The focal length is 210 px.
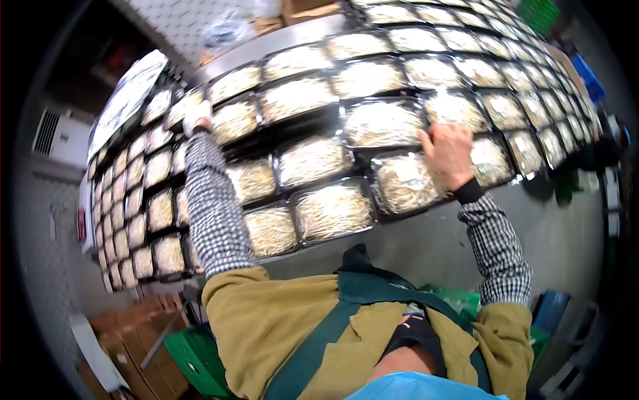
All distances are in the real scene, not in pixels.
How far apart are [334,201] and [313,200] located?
0.048 metres

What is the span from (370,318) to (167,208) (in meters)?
0.624

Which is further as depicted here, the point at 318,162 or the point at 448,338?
the point at 318,162

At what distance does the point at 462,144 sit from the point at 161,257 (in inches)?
33.04

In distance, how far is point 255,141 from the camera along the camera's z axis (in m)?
0.496

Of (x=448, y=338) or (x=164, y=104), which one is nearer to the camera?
(x=448, y=338)

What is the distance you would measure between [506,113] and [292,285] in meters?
0.635

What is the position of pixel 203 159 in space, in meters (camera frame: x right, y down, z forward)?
(-0.230, -0.079, 0.317)

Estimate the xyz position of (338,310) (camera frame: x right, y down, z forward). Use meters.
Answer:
(0.012, 0.146, 0.252)

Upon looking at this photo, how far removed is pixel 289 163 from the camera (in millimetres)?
464

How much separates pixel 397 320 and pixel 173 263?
24.10 inches

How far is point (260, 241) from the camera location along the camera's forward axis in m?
0.453

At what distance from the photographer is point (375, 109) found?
0.400 meters

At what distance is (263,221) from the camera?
457 mm

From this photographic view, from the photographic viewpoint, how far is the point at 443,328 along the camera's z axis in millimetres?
192

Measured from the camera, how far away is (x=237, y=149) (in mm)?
490

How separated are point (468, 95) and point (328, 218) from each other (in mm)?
472

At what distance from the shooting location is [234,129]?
0.416m

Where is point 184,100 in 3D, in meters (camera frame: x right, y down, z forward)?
(-0.455, -0.319, 0.462)

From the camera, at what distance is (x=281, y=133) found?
0.482m
